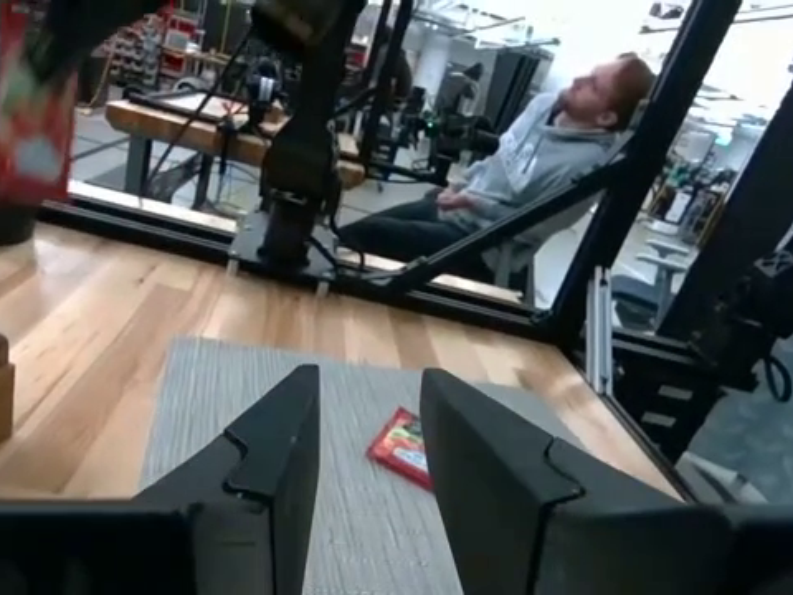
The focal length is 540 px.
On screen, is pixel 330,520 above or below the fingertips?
Below.
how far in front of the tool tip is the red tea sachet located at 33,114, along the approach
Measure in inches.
6.1 inches.
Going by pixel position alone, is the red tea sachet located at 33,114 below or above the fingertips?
Above.
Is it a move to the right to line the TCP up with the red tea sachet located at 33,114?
No.
